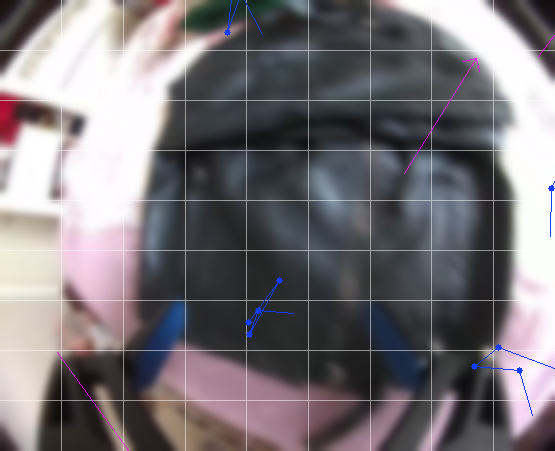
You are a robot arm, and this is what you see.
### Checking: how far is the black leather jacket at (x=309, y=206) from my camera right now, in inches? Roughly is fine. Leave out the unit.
8

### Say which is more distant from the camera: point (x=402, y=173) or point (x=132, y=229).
point (x=132, y=229)

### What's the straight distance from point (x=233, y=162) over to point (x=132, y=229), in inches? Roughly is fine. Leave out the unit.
9

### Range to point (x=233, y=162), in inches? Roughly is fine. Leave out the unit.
10

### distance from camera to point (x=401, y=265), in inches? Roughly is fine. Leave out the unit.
7

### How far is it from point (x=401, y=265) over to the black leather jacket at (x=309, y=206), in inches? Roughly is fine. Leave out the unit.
4

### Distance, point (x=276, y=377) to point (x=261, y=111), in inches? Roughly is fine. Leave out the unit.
12

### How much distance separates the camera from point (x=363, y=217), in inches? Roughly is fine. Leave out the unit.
8

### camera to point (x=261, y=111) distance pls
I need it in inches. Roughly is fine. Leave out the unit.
9

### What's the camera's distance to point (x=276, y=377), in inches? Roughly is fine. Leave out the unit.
8

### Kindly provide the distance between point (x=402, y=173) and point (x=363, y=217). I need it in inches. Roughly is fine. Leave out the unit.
2

